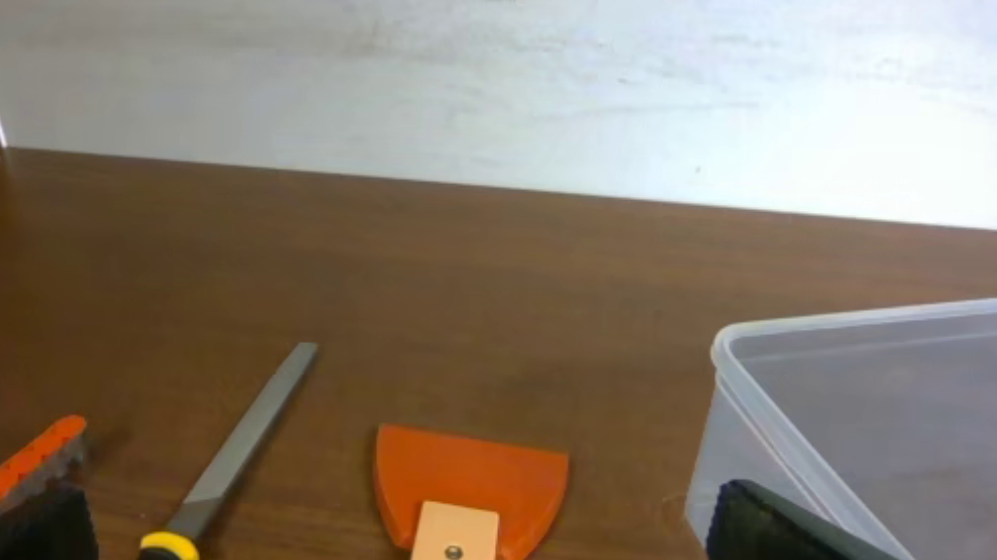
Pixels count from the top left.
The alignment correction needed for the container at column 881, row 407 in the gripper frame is 0.214 metres to the right and 0.105 metres down.
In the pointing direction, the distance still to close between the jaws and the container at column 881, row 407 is 0.168 metres.
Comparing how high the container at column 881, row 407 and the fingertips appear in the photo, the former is higher.
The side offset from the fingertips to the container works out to 0.214 metres to the right.
